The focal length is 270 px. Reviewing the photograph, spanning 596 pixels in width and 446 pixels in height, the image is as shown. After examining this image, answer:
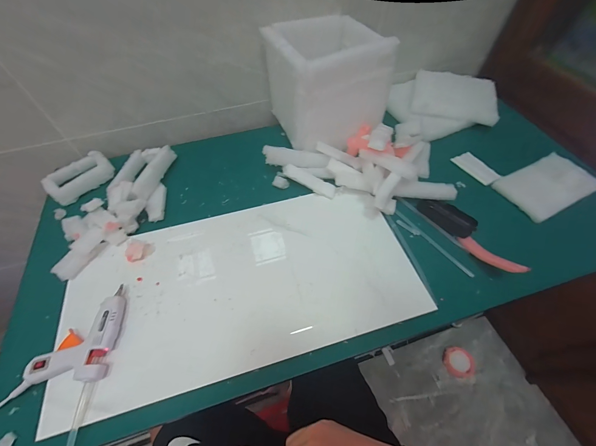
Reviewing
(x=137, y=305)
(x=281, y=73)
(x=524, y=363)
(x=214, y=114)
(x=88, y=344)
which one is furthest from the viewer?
(x=524, y=363)

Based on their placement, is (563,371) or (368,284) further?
(563,371)

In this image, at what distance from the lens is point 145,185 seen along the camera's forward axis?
0.585 m

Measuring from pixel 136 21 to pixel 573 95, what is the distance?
1049 mm

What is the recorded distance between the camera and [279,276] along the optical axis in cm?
48.5

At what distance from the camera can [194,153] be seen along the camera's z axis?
0.680 meters

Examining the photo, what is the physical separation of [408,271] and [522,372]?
1006 millimetres

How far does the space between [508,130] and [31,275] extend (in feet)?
3.572

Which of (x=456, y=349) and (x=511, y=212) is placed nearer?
(x=511, y=212)

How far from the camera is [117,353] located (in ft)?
1.368

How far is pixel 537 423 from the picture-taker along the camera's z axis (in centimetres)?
95.4

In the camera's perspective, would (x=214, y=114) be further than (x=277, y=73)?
Yes

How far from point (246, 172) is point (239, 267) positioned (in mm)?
257

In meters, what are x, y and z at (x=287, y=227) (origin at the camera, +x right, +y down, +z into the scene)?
(-0.022, 0.009, 0.549)

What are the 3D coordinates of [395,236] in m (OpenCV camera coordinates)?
(0.191, 0.027, 0.532)

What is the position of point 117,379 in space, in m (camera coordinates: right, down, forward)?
(-0.265, 0.230, 0.398)

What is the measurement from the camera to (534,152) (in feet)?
2.129

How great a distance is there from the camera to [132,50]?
22.97 inches

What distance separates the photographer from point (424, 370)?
1066mm

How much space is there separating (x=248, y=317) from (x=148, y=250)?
23.6cm

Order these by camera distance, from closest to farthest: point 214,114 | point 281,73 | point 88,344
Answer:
point 88,344 → point 281,73 → point 214,114

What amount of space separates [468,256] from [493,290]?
0.225ft

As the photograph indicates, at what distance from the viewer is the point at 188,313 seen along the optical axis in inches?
17.74
